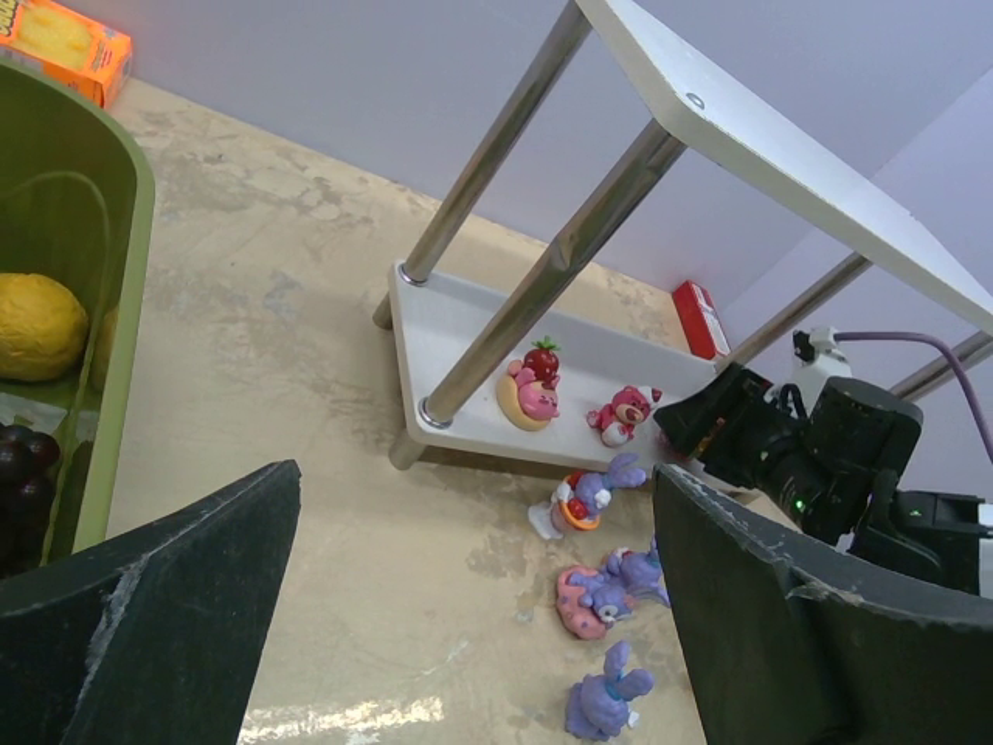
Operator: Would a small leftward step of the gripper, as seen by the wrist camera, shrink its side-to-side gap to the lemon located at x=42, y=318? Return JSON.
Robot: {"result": "yes"}
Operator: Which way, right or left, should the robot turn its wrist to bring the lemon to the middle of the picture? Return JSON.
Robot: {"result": "left"}
